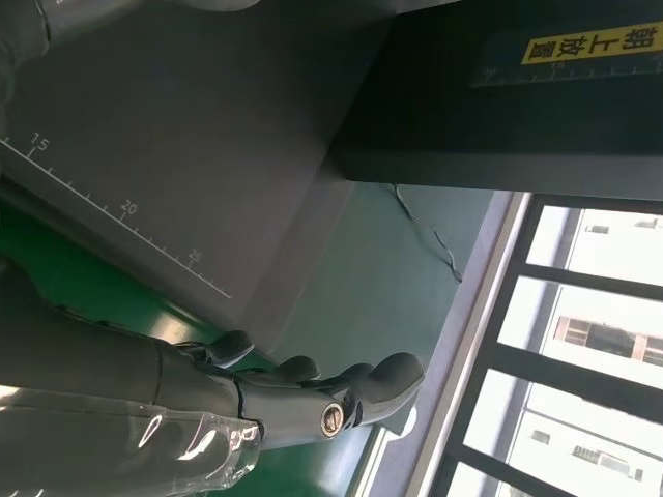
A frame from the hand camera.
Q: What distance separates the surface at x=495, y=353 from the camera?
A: Roughly 75.2 in
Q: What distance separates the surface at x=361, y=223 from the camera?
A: Roughly 12.6 in
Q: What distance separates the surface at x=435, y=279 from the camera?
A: Roughly 17.3 in
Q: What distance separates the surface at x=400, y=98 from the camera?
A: Roughly 9.2 in
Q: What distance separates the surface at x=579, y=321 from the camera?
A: Roughly 75.2 in
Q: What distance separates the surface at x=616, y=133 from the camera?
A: Roughly 6.5 in
